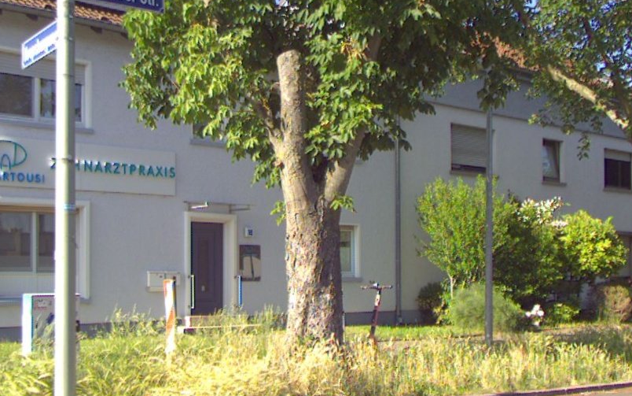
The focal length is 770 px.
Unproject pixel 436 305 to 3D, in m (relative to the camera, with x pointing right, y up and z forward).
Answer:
(3.10, -2.73, 20.65)

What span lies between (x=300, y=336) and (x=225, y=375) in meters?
2.22

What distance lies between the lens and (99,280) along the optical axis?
1534 centimetres

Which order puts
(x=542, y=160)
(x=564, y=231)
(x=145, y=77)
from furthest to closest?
(x=542, y=160), (x=564, y=231), (x=145, y=77)

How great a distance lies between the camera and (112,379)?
6633mm

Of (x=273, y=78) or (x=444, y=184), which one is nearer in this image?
(x=273, y=78)

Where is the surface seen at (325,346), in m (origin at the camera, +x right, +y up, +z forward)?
(0.09, -1.62, 8.84)

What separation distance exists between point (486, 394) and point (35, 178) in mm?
9412

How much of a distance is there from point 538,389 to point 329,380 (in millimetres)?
3200

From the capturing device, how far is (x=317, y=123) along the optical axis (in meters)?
9.58

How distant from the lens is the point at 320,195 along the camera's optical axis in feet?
29.8

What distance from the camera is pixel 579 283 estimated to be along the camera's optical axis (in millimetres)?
27187

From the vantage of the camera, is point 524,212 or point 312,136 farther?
point 524,212

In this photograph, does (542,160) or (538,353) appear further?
(542,160)

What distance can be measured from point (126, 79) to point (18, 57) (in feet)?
16.4

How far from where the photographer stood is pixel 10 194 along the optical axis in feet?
46.3

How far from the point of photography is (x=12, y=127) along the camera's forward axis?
14.3 metres

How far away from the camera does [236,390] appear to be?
6266 mm

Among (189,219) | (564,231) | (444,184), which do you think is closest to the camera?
(189,219)

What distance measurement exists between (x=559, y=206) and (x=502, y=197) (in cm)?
317

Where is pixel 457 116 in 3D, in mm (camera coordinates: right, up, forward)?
(4019, 2257, 23400)

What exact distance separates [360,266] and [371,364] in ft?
37.4

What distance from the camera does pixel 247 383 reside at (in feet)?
22.0
